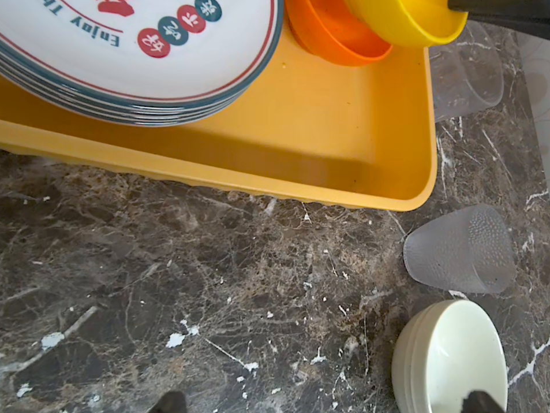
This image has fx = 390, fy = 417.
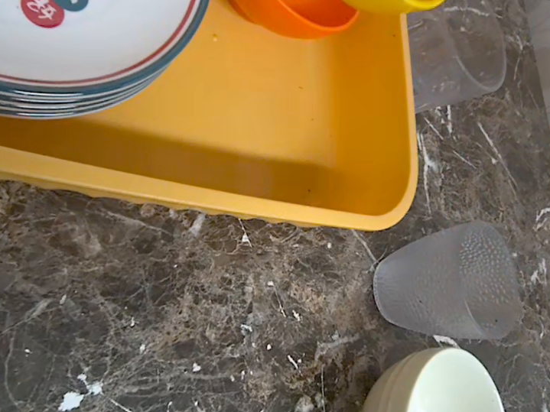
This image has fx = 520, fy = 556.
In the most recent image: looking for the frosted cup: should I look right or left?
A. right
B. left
A.
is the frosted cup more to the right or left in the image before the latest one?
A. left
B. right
B.
